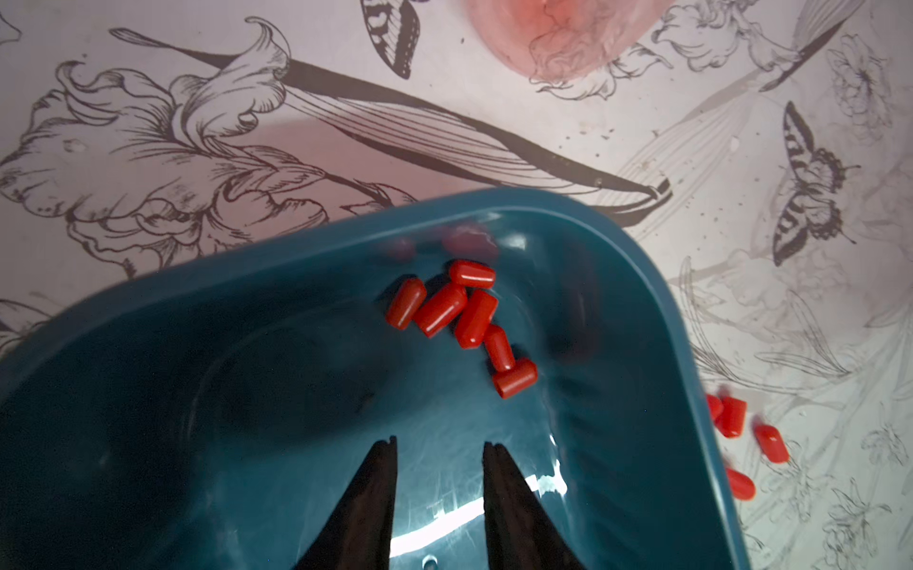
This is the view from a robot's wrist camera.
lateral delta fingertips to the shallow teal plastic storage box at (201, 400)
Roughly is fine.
8 centimeters to the left.
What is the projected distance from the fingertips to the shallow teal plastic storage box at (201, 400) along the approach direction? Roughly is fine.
2 centimeters.
